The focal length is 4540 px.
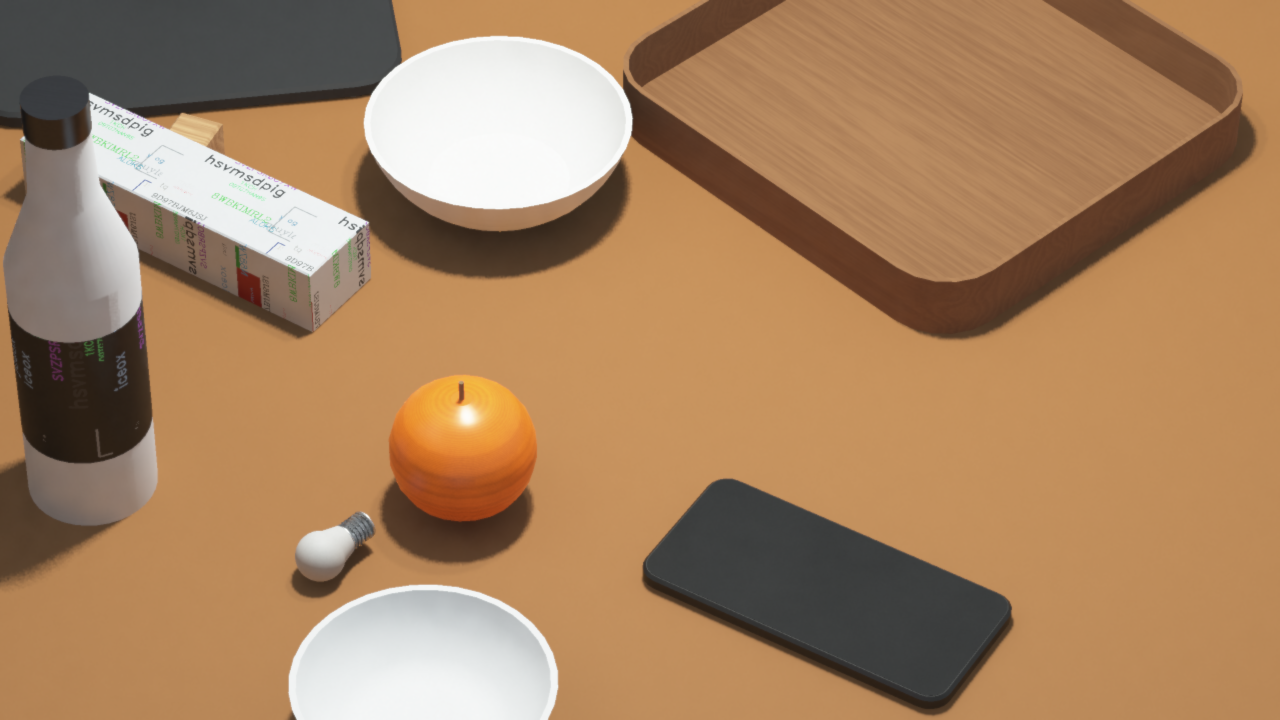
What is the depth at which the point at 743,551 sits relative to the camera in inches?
81.61

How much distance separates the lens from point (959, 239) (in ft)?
7.347

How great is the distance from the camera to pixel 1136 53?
2.341 meters

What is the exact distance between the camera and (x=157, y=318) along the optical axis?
2.196 m

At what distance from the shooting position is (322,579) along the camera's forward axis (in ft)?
6.754

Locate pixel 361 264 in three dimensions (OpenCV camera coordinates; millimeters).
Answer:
(-135, -46, 2204)

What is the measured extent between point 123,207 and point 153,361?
0.090m

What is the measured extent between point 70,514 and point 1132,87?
604 mm

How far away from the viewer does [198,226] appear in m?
2.193

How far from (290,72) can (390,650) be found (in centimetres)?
41.1

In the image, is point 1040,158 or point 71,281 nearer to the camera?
point 71,281

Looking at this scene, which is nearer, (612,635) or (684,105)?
(612,635)

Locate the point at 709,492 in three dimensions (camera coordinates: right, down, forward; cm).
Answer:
(3.2, 6.1, 210.1)

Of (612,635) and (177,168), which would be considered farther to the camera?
(177,168)

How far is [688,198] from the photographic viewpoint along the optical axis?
2265 millimetres

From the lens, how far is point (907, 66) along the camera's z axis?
2.337m

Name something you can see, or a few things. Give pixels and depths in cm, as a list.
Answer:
- bulb (332, 547): 205.5 cm
- box (227, 219): 219.3 cm

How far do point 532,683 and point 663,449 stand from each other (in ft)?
0.588
